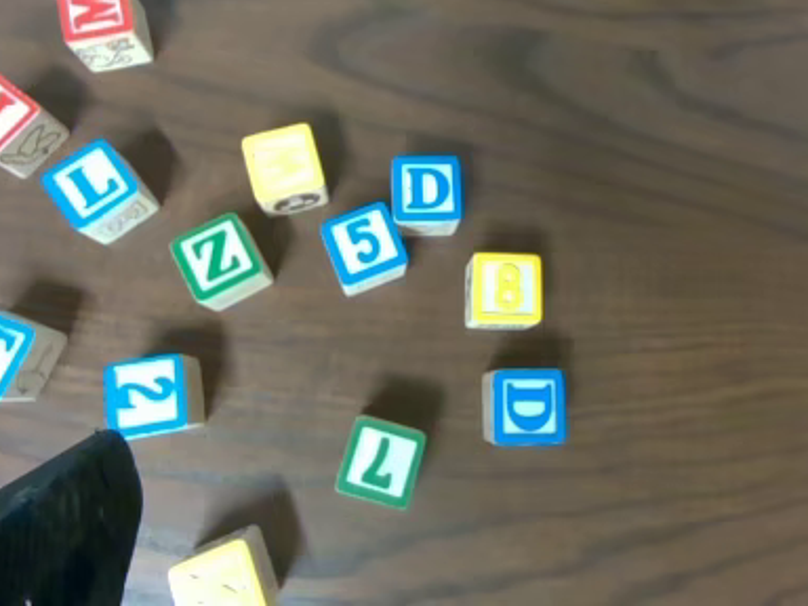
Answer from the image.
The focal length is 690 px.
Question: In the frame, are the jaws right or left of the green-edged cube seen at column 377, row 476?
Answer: right

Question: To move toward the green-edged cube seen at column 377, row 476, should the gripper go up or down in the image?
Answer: down

